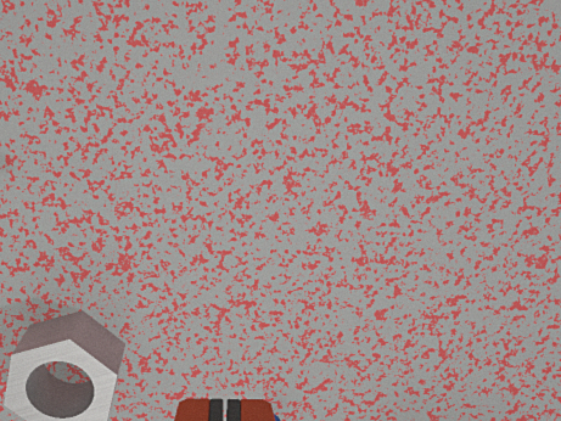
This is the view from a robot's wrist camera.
the nut at pixel [55, 394] left or right of hand:
Left.
Wrist image vertical direction from the tool axis for point [147, 138]:
Up.
the nut at pixel [55, 394] distance along gripper axis:
6.0 centimetres.
